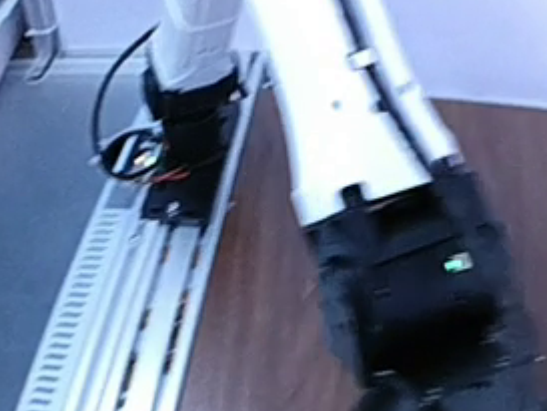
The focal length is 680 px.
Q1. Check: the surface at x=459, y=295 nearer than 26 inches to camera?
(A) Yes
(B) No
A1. (A) Yes

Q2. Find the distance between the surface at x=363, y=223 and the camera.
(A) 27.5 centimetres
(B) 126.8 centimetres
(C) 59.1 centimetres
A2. (A) 27.5 centimetres

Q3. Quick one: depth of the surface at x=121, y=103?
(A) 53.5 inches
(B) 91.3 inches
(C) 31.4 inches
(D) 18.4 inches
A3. (C) 31.4 inches

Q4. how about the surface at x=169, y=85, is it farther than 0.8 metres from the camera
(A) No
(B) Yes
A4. (A) No

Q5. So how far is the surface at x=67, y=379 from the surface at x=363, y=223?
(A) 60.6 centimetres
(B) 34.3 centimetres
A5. (B) 34.3 centimetres

